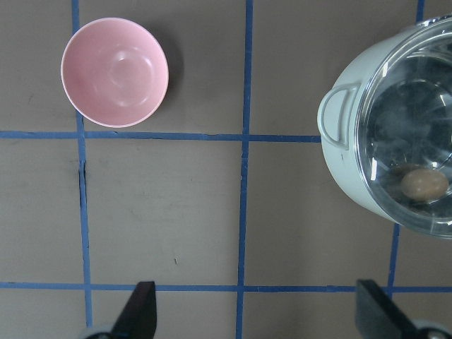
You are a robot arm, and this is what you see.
[INFO] end effector aim correction toward the pink bowl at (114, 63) (centimeters): left 17.1, up 17.5
[INFO] the egg lateral offset from the gripper axis (centimeters): right 24.0
[INFO] TCP lateral offset to the lid (centimeters): right 22.9
[INFO] the pink bowl approach depth from fingertips (centimeters): 31.3
[INFO] range to the lid (centimeters): 44.7
[INFO] forward gap from the fingertips along the tool axis to the egg (centimeters): 26.4
